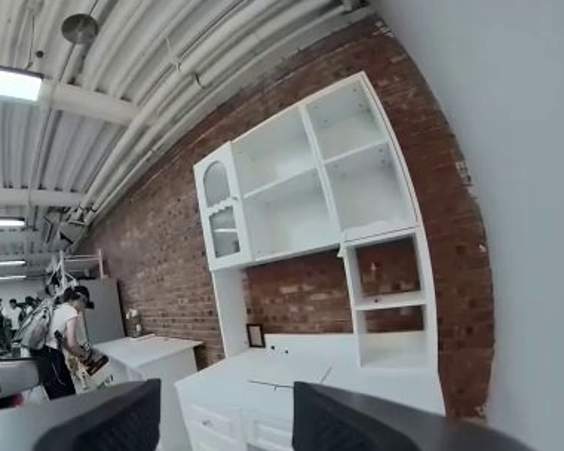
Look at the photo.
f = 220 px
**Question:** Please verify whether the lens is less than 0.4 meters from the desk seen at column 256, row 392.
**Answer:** Nope

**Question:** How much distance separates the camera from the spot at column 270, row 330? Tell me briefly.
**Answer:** 1.33 meters.

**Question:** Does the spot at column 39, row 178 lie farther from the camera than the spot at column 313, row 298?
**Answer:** Yep

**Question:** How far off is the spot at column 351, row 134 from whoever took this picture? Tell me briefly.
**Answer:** 1.15 meters.

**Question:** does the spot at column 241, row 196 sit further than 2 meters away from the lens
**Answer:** Nope

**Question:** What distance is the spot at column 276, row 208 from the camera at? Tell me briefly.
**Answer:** Close to 1.29 meters.

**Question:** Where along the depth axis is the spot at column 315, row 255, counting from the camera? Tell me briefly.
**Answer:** Depth: 1.26 meters.

